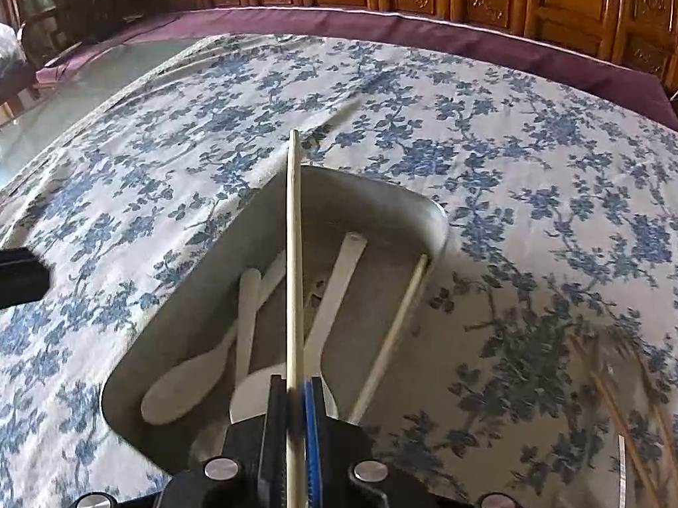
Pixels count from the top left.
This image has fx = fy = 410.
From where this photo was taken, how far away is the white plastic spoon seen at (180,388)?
About 0.229 m
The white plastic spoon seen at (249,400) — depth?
About 0.204 m
